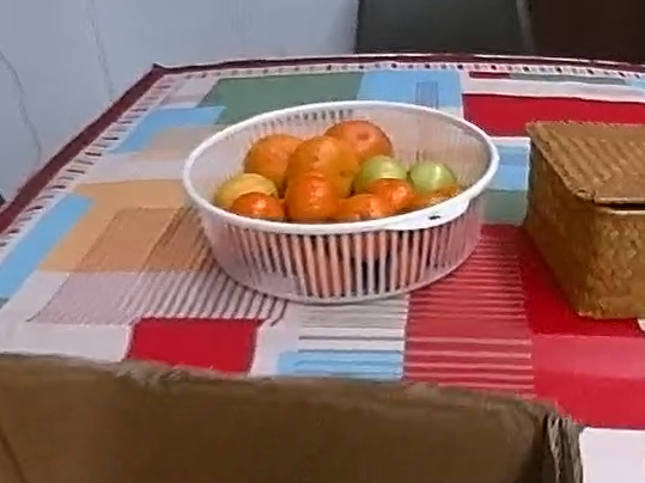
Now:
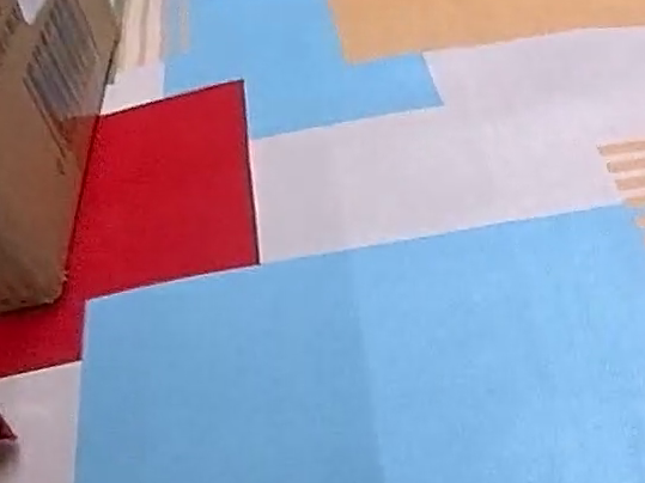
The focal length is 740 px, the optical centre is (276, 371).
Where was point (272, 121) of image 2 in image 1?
out of view
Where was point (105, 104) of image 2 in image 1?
out of view
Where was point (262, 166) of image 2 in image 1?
out of view
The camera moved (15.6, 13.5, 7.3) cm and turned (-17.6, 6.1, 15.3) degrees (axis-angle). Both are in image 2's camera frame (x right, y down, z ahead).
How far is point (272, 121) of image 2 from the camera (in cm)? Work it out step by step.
Match in image 1: out of view, so can't triangulate
Estimated depth: about 22.5 cm
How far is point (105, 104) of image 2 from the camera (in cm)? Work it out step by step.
Match in image 1: out of view, so can't triangulate
Estimated depth: about 24.9 cm
